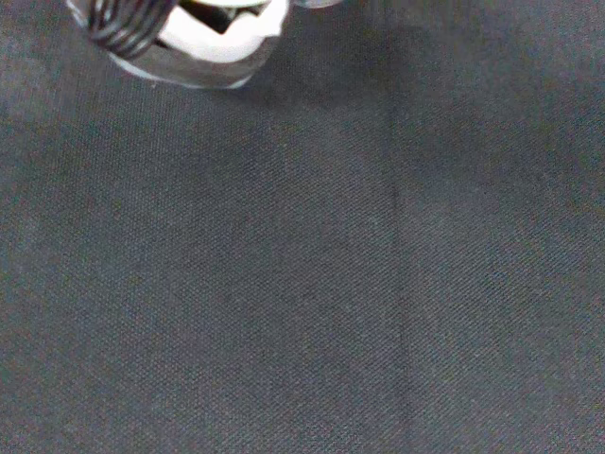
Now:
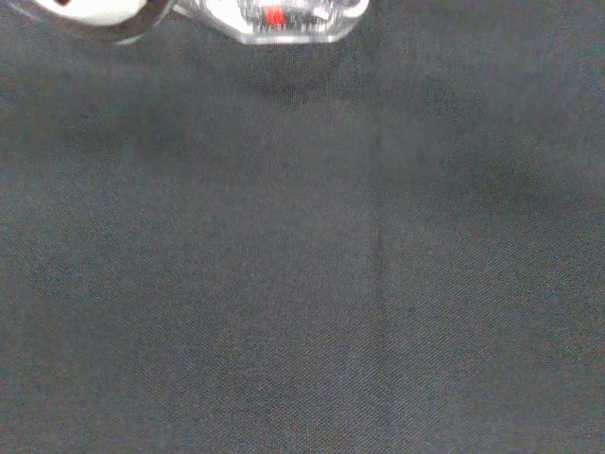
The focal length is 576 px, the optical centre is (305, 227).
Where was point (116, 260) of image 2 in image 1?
[6, 402]
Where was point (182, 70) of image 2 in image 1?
[113, 106]
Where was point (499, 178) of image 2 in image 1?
[561, 242]
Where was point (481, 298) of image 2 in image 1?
[546, 424]
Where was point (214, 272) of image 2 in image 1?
[154, 411]
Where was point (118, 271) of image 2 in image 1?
[8, 420]
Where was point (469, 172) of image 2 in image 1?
[519, 236]
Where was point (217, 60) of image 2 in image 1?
[164, 89]
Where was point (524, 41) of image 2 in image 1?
[583, 48]
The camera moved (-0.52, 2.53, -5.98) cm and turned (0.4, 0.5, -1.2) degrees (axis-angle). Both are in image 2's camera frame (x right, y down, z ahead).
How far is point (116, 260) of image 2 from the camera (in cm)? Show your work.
Same point in image 1: (6, 402)
Lens distortion: small
Without the rotation = (6, 402) rotated by (-0.4, -0.5, 1.2) degrees = (-5, 401)
Shift in y = 401 - 260 = 141 px
Pixels from centre = 401 - 227 = 174 px
Depth = (focal length * move down - pixels from centre * move ahead) / shift = (576 * 2.53 - 174 * (-5.98)) / 141 = (1457.28 - (-1040.52)) / 141 = 2497.8 / 141 = 17.7 cm
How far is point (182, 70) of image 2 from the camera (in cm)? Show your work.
Same point in image 1: (113, 106)
Lens distortion: small
Without the rotation = (113, 106) rotated by (-0.4, -0.5, 1.2) degrees = (110, 106)
Shift in x = 110 - 182 = -72 px
Pixels from centre = 110 - 305 = -195 px
Depth = (focal length * move right - pixels from centre * move ahead) / shift = (576 * (-0.52) - (-195) * (-5.98)) / (-72) = (-299.52 - 1166.1) / (-72) = -1465.62 / (-72) = 20.4 cm
